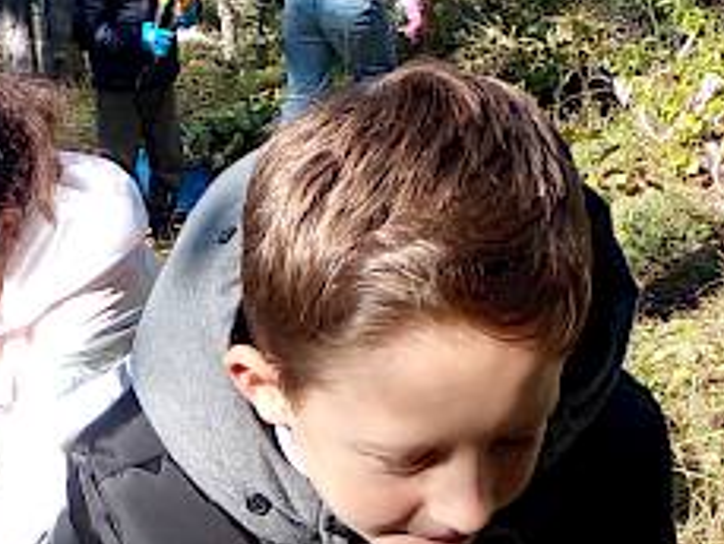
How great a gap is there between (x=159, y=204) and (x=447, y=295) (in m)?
6.45

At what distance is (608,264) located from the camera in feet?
4.38

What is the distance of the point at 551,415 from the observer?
4.32 feet

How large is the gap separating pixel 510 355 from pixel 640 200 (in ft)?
17.4

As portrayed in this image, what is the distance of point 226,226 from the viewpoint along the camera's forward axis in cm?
134

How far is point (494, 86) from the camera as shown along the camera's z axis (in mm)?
1292

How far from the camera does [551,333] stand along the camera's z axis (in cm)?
122

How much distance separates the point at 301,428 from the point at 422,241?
0.63 feet

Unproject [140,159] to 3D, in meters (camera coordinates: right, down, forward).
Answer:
(-0.96, -0.49, 7.48)

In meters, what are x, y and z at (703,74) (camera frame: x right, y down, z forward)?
(1.13, -0.66, 6.01)

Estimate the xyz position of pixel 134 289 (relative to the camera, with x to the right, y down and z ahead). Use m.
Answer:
(-0.32, 0.02, 2.42)

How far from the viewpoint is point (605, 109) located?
27.0ft

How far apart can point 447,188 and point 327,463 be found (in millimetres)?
231

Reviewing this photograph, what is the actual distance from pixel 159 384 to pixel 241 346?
0.11 meters

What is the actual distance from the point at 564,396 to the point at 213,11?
3697 cm

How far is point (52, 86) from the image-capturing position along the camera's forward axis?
270cm

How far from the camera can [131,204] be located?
96.4 inches

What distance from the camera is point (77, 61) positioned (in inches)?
743
